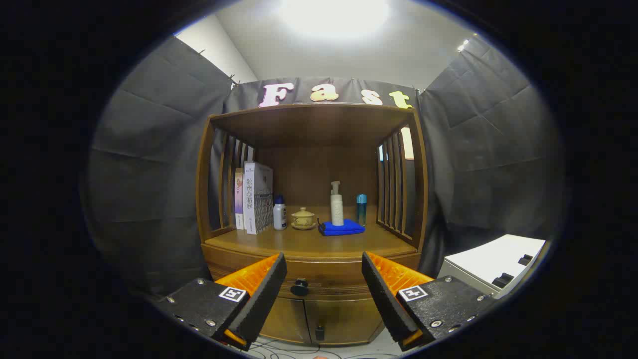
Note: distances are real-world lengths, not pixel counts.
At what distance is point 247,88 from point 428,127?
1655 mm

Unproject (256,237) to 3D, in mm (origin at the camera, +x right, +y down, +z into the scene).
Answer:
(-198, 172, 431)

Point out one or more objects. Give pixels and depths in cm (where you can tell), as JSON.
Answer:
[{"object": "small white bottle", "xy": [279, 213], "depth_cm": 52.1}, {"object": "white box", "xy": [493, 264]}, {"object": "pump bottle", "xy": [337, 204], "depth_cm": 56.7}, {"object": "yellow lidded cup", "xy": [303, 218], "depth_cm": 52.9}, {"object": "drawer", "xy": [324, 280], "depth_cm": 29.3}, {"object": "blue cloth", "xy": [341, 228], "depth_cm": 48.5}]

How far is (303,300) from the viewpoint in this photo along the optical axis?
11.21 inches

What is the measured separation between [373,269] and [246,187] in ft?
1.448

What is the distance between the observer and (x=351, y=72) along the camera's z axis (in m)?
1.560

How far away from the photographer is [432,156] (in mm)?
1038

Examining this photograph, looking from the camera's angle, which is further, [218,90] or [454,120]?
[218,90]

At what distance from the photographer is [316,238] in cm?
44.6

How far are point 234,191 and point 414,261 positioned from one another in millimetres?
570

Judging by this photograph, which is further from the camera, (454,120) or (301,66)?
(301,66)

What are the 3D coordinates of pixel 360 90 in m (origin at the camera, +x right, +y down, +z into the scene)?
(0.314, -0.926, 1.139)

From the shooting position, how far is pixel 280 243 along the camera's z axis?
398mm

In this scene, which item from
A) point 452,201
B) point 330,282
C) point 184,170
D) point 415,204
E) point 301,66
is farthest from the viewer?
point 301,66

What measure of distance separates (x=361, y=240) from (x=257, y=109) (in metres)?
0.468

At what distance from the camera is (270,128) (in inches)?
17.69

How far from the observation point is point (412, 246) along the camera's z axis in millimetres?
321

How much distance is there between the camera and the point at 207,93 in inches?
33.02
